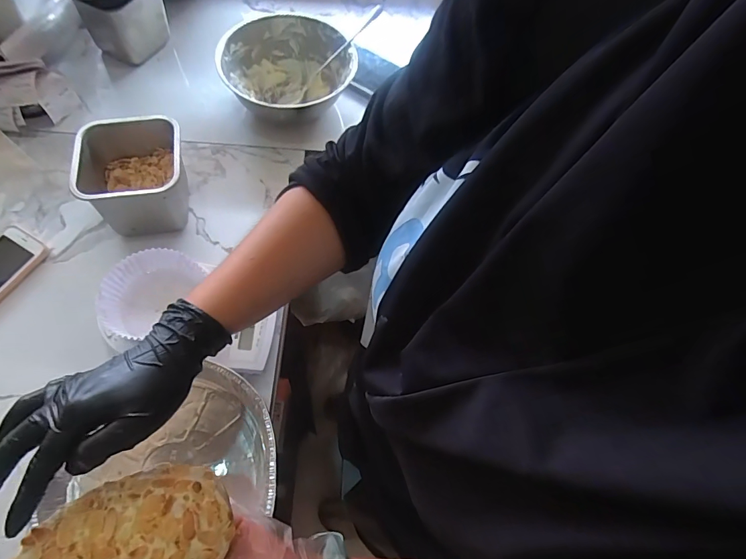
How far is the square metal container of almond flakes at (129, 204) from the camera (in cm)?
50.6
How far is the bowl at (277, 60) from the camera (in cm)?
60.1
